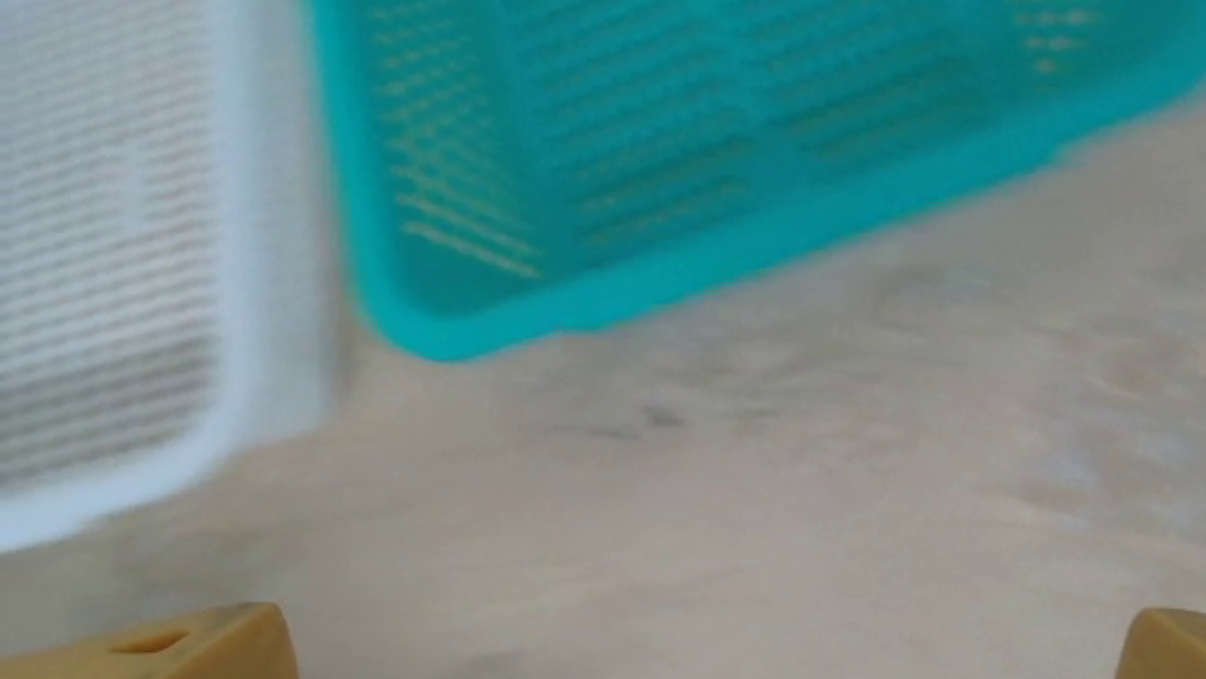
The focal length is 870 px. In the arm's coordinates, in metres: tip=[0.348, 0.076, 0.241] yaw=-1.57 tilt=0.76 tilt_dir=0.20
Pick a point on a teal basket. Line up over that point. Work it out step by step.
Teal basket: at (646, 53)
Where the gripper would land: (829, 600)
Gap right in the image ≈ -0.068 m
Gap up in the image ≈ 0.224 m
Image right, in the arm's axes = (cos(yaw), sin(yaw)) = (cos(-1.57), sin(-1.57)) = (0.001, -1.000)
Image up, in the arm's axes = (-sin(yaw), cos(yaw)) = (1.000, 0.001)
Move = gap right · image right + gap up · image up = -0.068 · (0.001, -1.000) + 0.224 · (1.000, 0.001) = (0.224, 0.068) m
Target = tip + move = (0.348, 0.076) + (0.224, 0.068) = (0.572, 0.144) m
Length of the move = √(0.224² + 0.068²) = 0.234 m
Lined up to begin with (within 0.02 m)? 0.234 ≥ 0.02, so no
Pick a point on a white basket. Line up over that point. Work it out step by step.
White basket: at (168, 339)
Where the gripper would land: (829, 600)
Gap right in the image ≈ -0.286 m
Gap up in the image ≈ 0.109 m
Image right, in the arm's axes = (cos(yaw), sin(yaw)) = (cos(-1.57), sin(-1.57)) = (0.001, -1.000)
Image up, in the arm's axes = (-sin(yaw), cos(yaw)) = (1.000, 0.001)
Move = gap right · image right + gap up · image up = -0.286 · (0.001, -1.000) + 0.109 · (1.000, 0.001) = (0.109, 0.286) m
Target = tip + move = (0.348, 0.076) + (0.109, 0.286) = (0.457, 0.362) m
Length of the move = √(0.109² + 0.286²) = 0.306 m
Lined up to begin with (within 0.02 m)? 0.306 ≥ 0.02, so no
